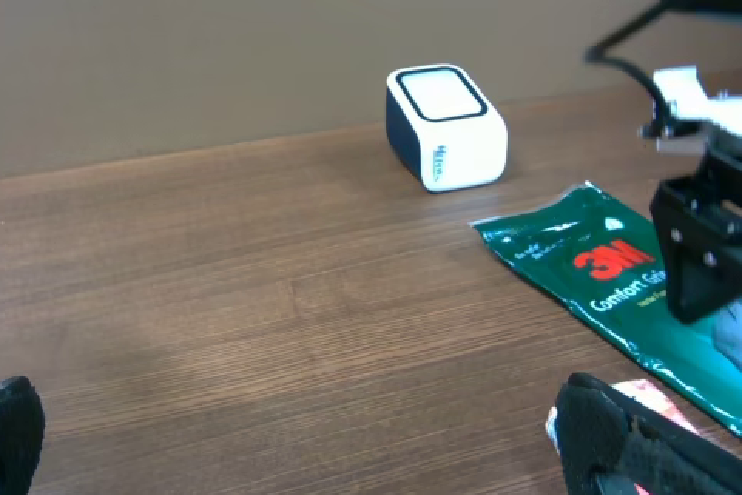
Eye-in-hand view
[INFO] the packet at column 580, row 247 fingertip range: 35.1 centimetres
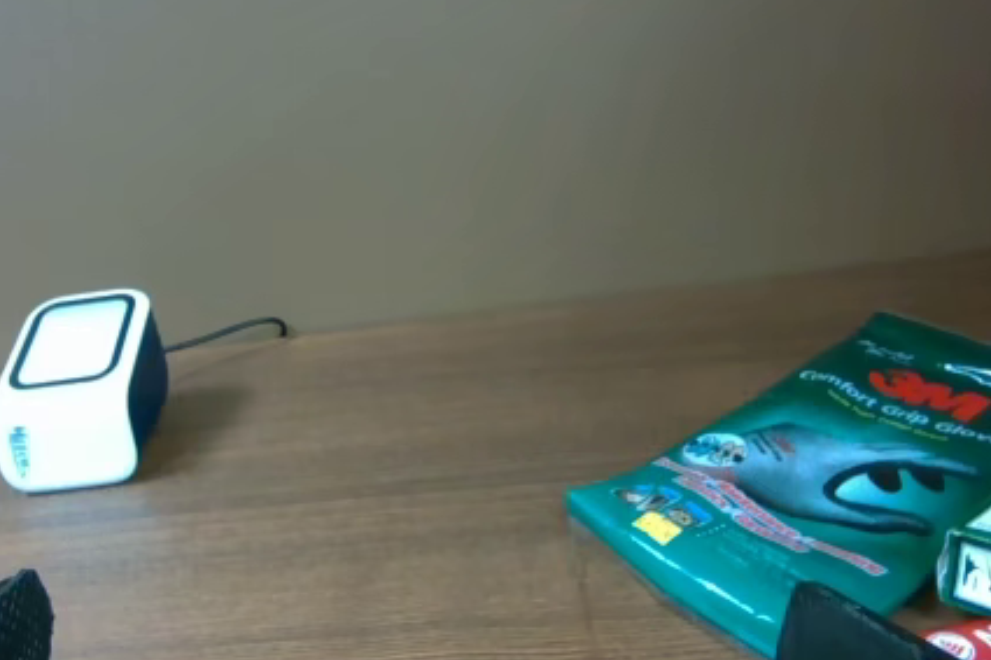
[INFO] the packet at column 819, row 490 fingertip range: 33.2 centimetres
